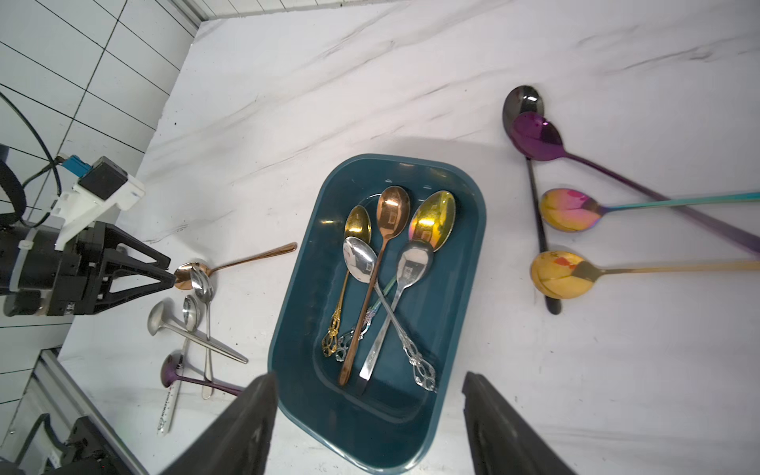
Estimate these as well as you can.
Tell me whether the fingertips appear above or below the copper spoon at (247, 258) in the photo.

Below

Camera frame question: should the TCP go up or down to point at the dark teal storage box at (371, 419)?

Down

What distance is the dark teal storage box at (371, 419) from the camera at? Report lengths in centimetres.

25.8 cm

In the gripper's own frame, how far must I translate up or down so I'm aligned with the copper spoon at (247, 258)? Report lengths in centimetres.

Down 10.9 cm

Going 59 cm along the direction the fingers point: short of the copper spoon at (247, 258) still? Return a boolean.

False

